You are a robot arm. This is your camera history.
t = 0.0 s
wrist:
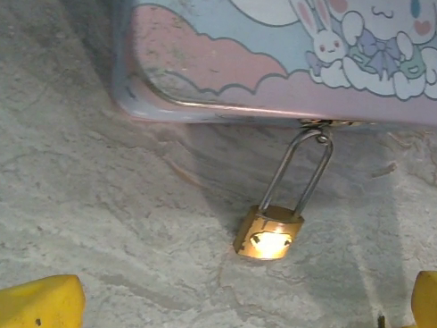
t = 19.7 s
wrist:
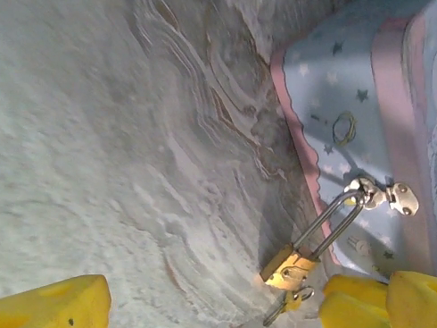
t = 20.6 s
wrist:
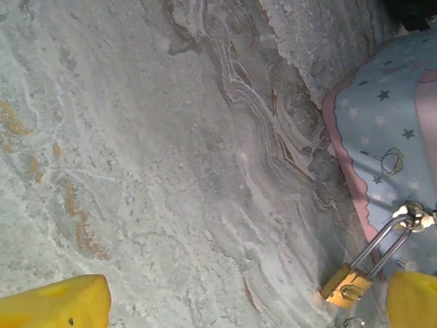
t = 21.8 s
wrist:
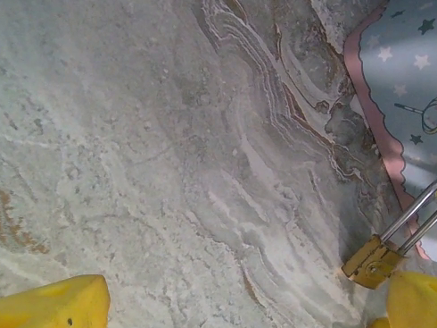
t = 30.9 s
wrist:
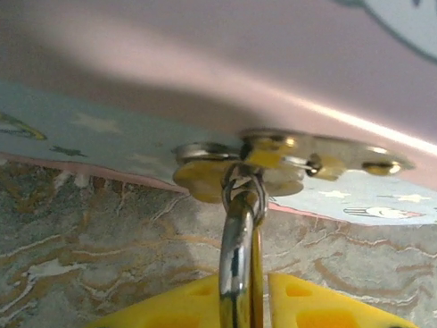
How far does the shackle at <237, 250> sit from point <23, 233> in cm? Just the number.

5.2

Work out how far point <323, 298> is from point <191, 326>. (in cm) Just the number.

2.8

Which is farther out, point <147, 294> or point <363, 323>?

point <147, 294>

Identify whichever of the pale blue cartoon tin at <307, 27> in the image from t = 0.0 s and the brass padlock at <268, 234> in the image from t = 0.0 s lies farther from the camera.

brass padlock

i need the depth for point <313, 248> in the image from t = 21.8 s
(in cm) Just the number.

17.0

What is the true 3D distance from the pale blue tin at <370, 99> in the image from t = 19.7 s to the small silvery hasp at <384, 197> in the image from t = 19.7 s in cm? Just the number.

5.7

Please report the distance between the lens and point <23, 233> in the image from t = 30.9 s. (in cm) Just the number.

8.1

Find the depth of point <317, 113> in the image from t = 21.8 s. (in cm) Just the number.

16.5

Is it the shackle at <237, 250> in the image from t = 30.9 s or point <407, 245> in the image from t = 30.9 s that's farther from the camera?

point <407, 245> in the image from t = 30.9 s

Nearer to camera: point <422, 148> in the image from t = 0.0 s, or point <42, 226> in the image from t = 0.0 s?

point <42, 226> in the image from t = 0.0 s

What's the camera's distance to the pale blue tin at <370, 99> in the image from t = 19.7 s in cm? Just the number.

15.8

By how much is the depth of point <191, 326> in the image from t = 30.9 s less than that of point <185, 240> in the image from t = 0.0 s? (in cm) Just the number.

10.8

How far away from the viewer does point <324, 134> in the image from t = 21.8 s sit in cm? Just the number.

16.9

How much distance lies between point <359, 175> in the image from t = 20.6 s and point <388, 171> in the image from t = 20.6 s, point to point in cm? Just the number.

2.2

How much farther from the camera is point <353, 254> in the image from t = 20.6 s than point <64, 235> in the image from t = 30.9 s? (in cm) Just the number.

16.3

